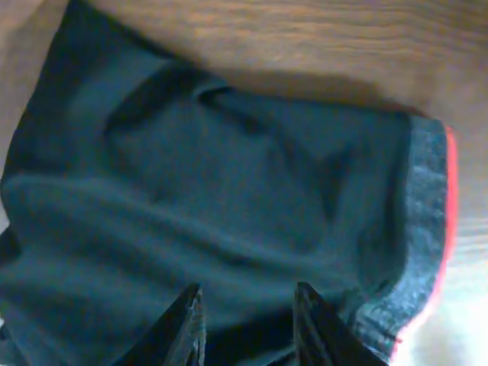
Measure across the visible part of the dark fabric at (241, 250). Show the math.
Actual size ≈ 28.4 cm
Edges: (4, 170), (419, 310)
Size in the image = √((419 − 4)² + (310 − 170)²) = 438 px
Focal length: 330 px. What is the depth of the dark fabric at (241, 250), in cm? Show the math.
Depth = focal length × actual size / size in the image = 330 × 28.4 / 438 = 21.4 cm
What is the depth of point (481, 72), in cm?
24.6
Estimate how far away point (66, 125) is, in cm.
16.8
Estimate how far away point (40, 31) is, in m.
0.156
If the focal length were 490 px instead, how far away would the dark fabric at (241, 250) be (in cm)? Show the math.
Depth = focal length × actual size / size in the image = 490 × 28.4 / 438 = 31.8 cm
